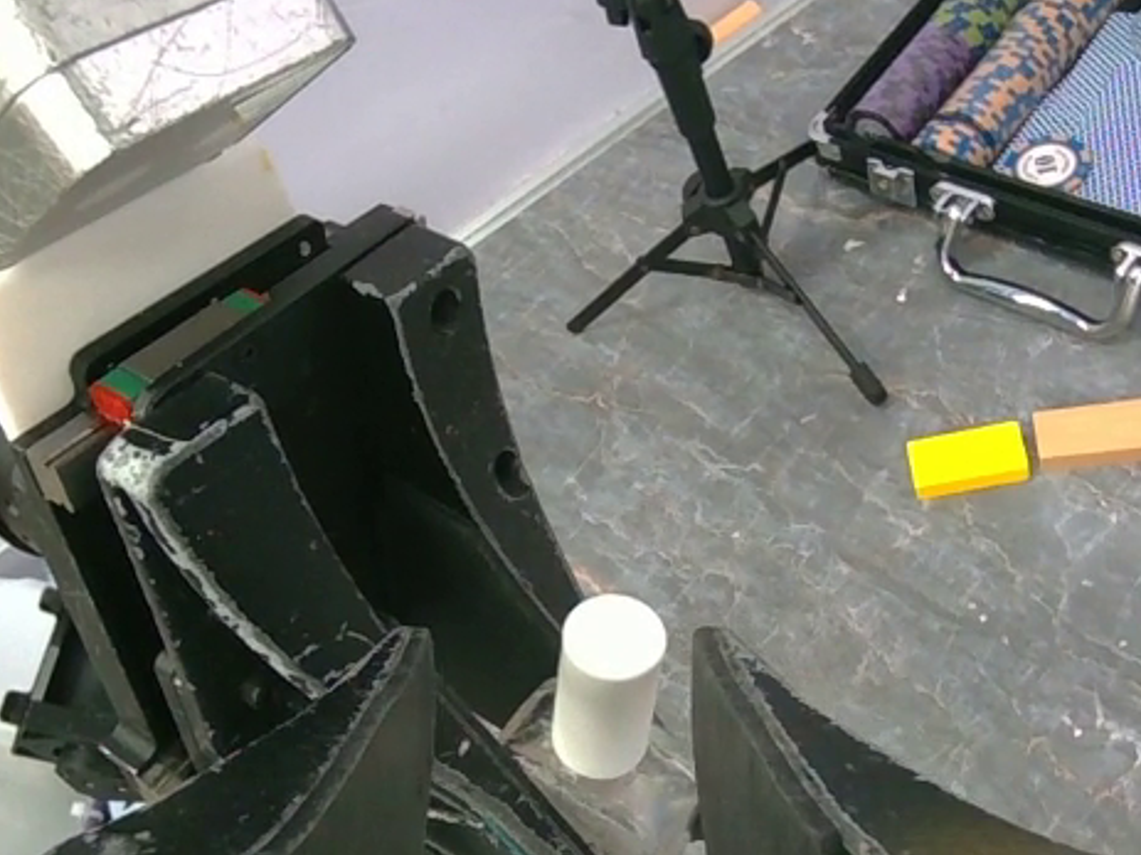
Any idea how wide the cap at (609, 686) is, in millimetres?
approx. 15 mm
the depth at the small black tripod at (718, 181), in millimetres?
approx. 519 mm
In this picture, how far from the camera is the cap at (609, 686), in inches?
approx. 6.2 in
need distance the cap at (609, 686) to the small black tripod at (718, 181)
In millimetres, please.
approx. 416 mm
